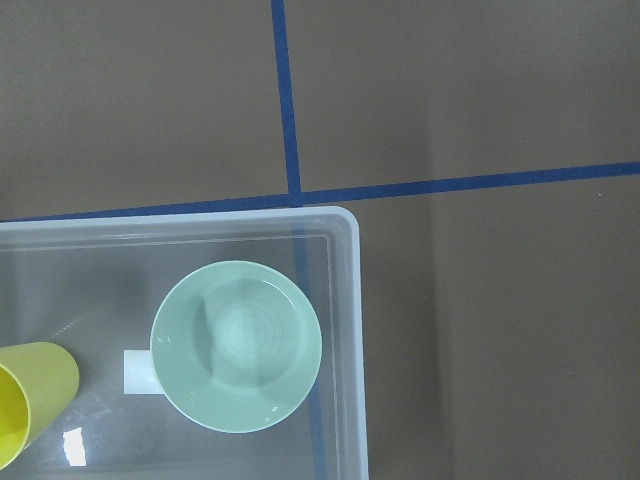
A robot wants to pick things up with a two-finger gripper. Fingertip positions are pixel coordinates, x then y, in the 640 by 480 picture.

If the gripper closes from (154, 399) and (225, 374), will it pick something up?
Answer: Yes

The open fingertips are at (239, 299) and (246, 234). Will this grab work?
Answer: Yes

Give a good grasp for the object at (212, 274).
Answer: [[167, 281], [200, 306]]

